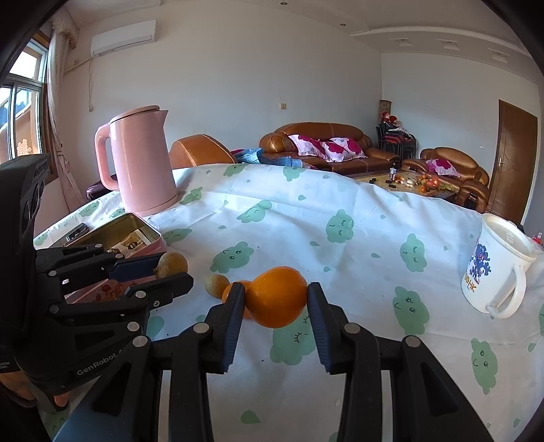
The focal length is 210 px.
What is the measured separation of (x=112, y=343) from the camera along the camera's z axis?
0.218 ft

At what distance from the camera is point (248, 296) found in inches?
4.56

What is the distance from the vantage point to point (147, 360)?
0.055 metres

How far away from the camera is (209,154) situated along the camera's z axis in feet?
4.128

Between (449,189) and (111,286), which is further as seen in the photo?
(449,189)

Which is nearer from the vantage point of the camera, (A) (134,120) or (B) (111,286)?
(B) (111,286)

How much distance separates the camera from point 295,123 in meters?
2.606

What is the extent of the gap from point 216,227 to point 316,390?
0.274m

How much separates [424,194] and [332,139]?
1.707m

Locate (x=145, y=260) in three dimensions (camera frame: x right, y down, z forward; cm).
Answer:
(-10.3, 2.1, 14.2)

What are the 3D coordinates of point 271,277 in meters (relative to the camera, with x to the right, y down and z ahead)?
(-0.002, 0.025, 0.117)

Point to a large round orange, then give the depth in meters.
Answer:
(276, 296), 0.109 meters

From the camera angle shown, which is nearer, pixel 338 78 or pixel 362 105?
pixel 338 78

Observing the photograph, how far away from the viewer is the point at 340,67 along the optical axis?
102.34 inches

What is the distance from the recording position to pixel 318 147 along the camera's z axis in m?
2.317

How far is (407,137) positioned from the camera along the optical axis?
9.797 ft

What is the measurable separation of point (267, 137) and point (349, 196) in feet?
8.195

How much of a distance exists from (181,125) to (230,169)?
2.187 meters
